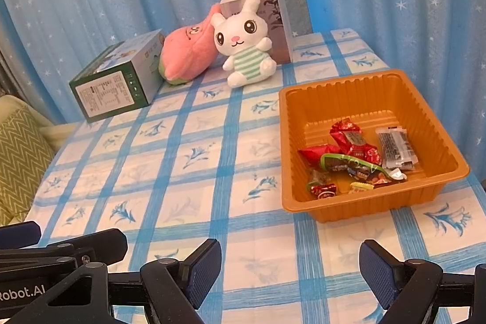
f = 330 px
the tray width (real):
22 centimetres
